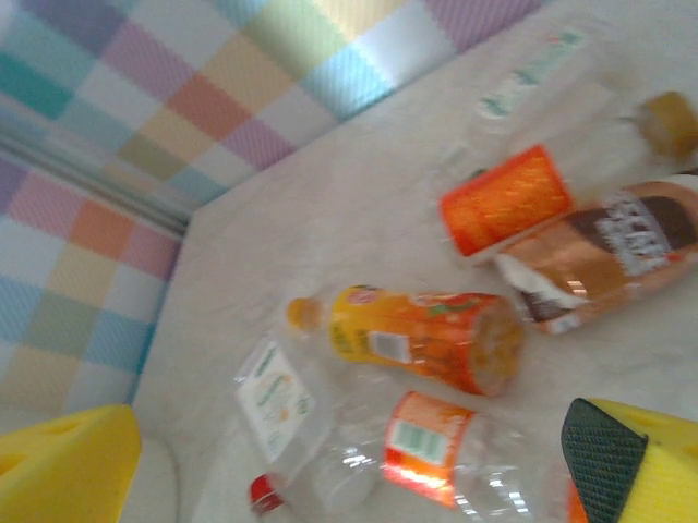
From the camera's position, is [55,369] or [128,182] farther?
[128,182]

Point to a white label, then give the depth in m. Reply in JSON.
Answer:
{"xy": [275, 398], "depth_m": 0.351}

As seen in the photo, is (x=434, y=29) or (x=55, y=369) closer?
(x=434, y=29)

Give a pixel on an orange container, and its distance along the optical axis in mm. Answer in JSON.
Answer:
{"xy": [507, 198], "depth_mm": 269}

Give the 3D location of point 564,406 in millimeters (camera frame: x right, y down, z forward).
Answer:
(130, 85, 251)

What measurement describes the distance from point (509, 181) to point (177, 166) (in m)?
0.58

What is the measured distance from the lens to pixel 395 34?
1.478 ft

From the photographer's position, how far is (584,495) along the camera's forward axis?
8.6cm

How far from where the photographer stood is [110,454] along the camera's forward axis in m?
0.08

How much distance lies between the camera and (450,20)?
0.43m

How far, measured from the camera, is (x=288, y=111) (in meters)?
0.56

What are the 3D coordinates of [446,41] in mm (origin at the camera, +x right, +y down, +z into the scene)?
(109, -234, 451)

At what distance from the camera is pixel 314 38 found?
466mm

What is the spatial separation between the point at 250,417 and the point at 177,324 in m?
0.35

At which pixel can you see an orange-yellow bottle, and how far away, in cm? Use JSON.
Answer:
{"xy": [425, 332], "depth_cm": 26.4}

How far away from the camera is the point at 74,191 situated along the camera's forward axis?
2.372 feet

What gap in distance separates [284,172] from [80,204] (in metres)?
0.38

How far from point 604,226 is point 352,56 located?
35.8 cm

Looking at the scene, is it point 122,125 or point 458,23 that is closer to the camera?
point 458,23

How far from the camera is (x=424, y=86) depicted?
47.3 centimetres
